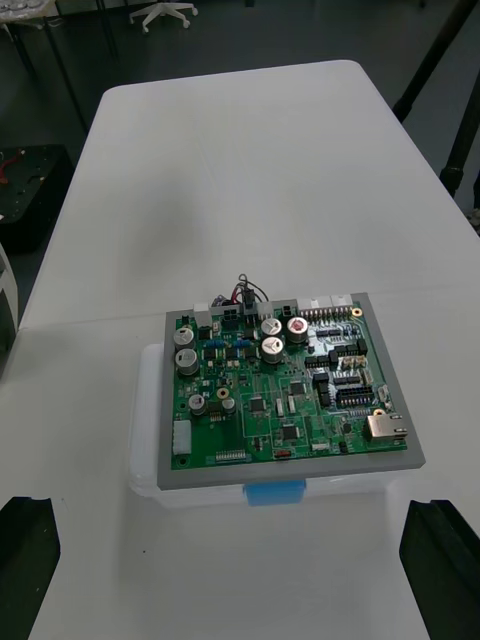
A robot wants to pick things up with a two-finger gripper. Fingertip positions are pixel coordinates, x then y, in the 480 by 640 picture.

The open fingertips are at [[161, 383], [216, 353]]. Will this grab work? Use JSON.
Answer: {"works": true}

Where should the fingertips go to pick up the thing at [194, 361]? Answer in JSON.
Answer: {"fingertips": [[170, 367], [207, 364]]}

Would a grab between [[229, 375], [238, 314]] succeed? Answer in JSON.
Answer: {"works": false, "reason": "misses"}

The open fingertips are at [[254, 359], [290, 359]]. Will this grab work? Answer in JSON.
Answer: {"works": true}

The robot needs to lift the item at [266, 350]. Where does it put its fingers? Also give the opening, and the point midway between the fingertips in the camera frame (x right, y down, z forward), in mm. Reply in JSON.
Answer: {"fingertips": [[267, 372], [277, 317]], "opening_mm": 58, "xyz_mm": [33, 20, 341]}

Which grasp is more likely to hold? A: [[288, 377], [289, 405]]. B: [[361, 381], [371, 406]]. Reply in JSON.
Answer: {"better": "B", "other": "misses"}

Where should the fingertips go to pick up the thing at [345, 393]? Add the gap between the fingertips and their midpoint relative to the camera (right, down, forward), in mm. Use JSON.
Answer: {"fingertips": [[352, 381], [358, 410]], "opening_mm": 25, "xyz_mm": [95, 58, 308]}

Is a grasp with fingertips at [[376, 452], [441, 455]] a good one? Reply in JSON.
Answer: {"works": false, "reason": "slips"}

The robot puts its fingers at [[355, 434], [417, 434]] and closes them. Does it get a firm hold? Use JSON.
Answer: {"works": true}

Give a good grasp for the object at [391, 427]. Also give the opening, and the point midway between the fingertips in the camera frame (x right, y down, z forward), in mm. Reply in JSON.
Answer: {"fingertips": [[374, 408], [392, 454]], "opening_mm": 36, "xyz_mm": [110, 81, 289]}

